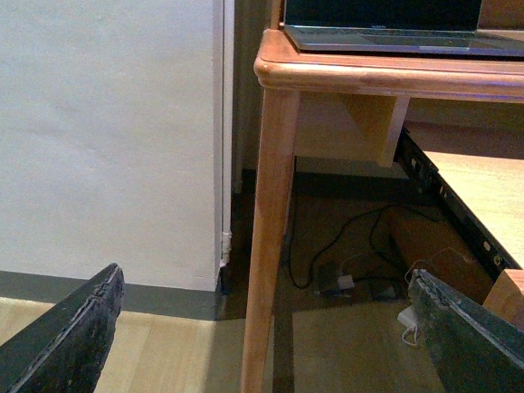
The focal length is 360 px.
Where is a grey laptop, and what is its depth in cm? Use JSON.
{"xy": [388, 17], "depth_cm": 54.7}
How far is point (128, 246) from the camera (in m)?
0.874
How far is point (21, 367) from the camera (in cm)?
6.3
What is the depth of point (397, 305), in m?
1.048
